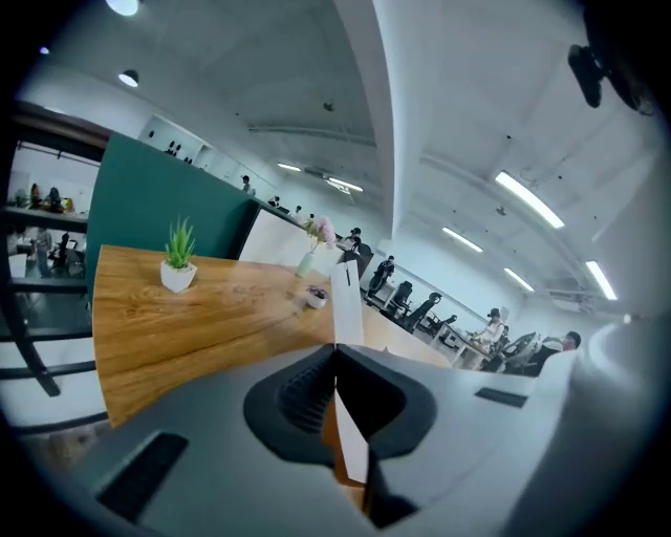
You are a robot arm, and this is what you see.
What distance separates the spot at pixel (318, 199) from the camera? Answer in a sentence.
The depth is 18.4 feet.
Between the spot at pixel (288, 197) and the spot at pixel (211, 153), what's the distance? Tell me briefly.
Straight line: 10.7 feet.
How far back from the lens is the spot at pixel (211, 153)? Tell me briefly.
12.2 feet from the camera.
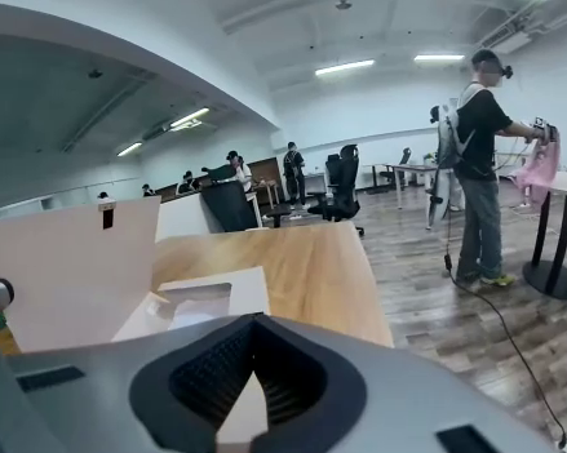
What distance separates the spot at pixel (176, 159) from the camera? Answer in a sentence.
The depth is 17.0 feet.
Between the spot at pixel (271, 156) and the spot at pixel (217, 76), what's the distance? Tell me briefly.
Straight line: 10.4 feet.
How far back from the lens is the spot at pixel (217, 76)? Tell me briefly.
6.2 feet from the camera.
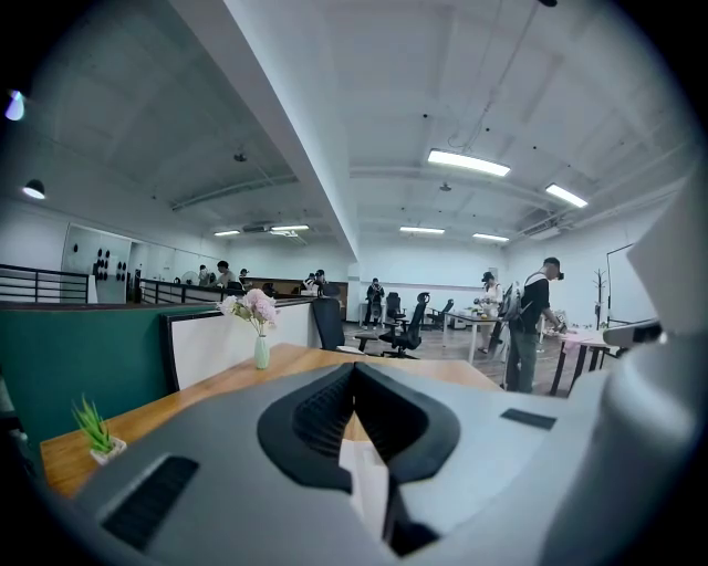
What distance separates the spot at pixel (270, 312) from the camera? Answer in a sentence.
The depth is 1.6 feet.
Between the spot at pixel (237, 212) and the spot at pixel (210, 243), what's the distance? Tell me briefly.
Straight line: 6.3 feet.
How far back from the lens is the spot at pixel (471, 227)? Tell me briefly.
13.8 feet from the camera.
